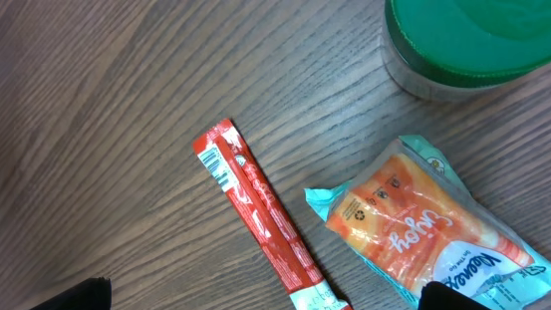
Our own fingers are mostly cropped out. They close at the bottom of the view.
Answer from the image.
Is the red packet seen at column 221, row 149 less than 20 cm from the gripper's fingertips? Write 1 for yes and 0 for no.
1
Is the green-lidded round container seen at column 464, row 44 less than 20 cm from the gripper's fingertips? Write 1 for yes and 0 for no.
1
